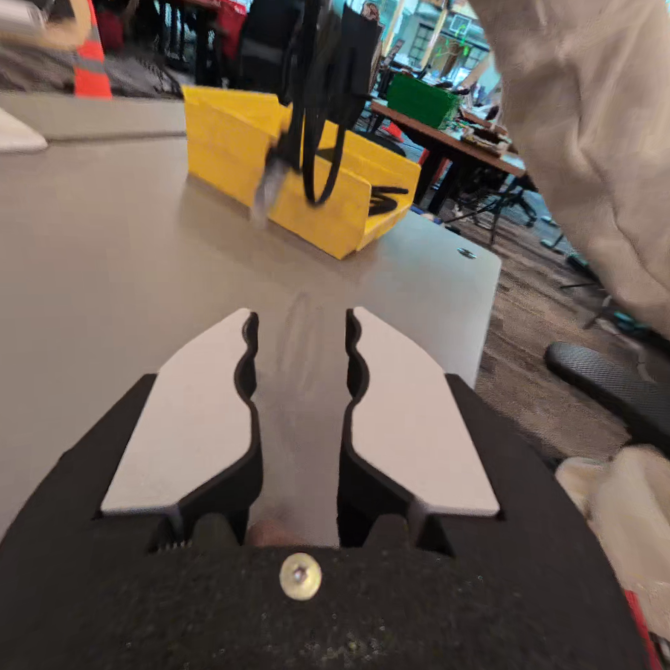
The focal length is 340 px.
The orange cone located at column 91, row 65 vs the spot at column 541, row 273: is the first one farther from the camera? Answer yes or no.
no

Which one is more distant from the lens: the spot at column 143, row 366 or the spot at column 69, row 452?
spot at column 143, row 366

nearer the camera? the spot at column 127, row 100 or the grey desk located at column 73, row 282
grey desk located at column 73, row 282

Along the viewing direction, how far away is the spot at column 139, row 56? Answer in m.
3.893

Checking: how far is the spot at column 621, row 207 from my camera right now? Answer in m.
0.287

